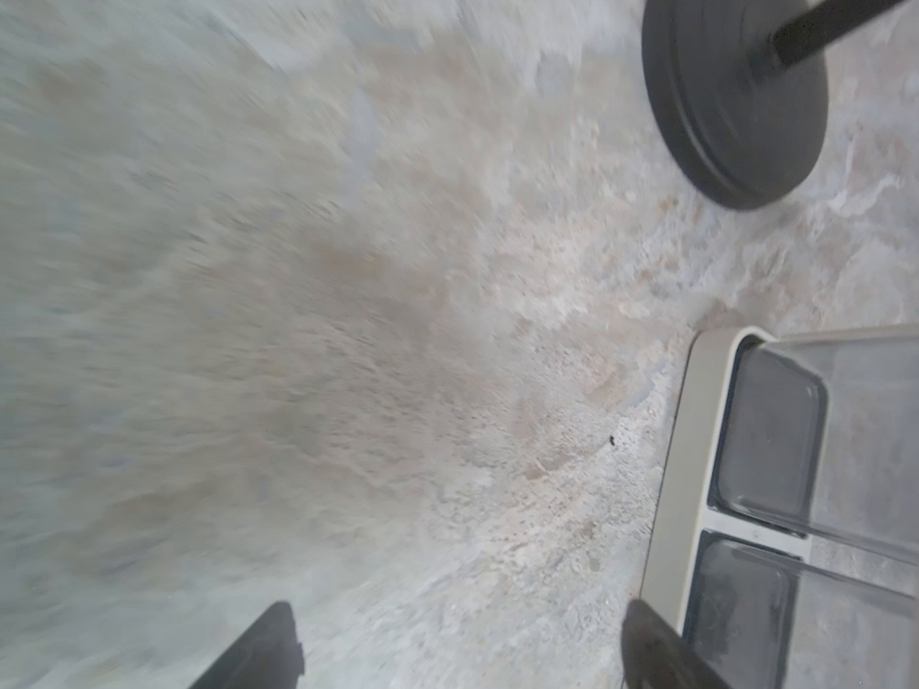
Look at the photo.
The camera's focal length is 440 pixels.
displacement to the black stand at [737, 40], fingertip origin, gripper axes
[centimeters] Right by 11.4 centimetres, up by 11.7 centimetres, forward by 15.7 centimetres
